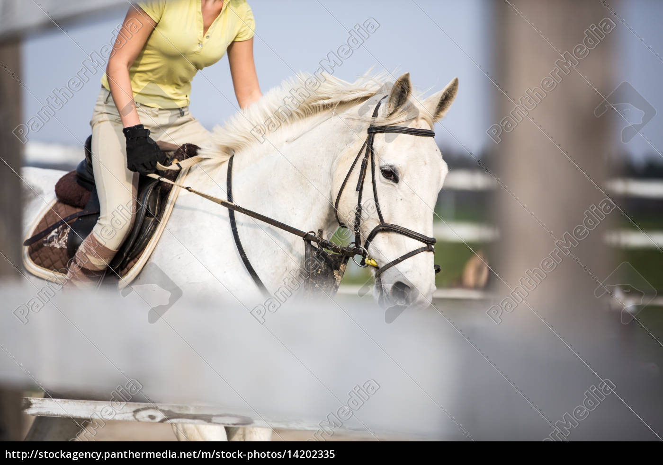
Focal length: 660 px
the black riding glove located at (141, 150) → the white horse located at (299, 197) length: 0.47 m
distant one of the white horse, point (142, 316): the white horse
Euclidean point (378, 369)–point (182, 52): 1.23 m
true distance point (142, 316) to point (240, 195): 0.68 m
